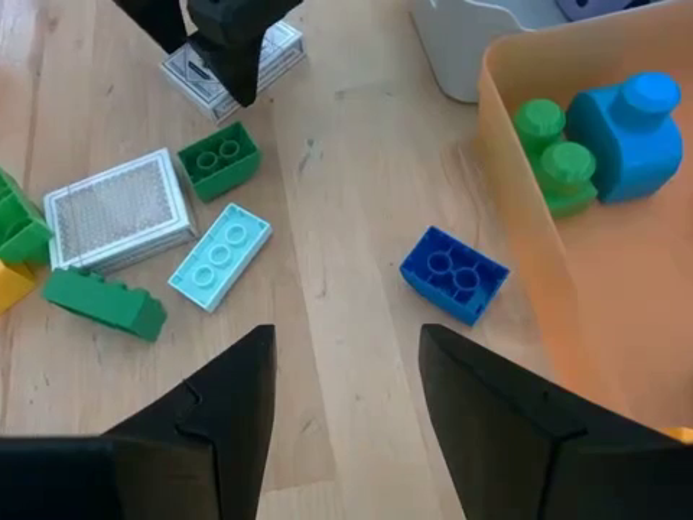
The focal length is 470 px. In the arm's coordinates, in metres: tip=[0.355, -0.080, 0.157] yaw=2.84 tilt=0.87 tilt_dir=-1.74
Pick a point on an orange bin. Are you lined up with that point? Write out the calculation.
Orange bin: pixel (644, 295)
Where the gripper would land if lowered straight down: (367, 437)
Error right in the picture: about 0.151 m
Error up in the picture: about 0.067 m
Picture right, in the arm's axes = (cos(yaw), sin(yaw)) = (cos(2.84), sin(2.84)) = (-0.955, 0.297)
Picture up, in the arm's axes = (-sin(yaw), cos(yaw)) = (-0.297, -0.955)
Move = error right * picture right + error up * picture up = 0.151 * (-0.955, 0.297) + 0.067 * (-0.297, -0.955) = (-0.164, -0.019) m
New position = tip + move = (0.355, -0.080) + (-0.164, -0.019) = (0.191, -0.099) m
Length of the move = sqrt((-0.164)^2 + (-0.019)^2) = 0.165 m
Lined up (within 0.02 m)? 0.165 >= 0.02, so no
